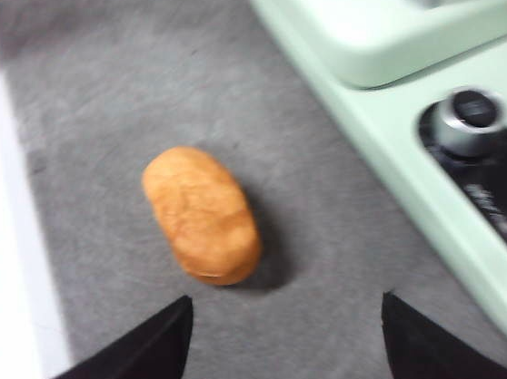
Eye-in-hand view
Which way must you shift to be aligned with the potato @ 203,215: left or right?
left
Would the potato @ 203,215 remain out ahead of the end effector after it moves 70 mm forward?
Yep
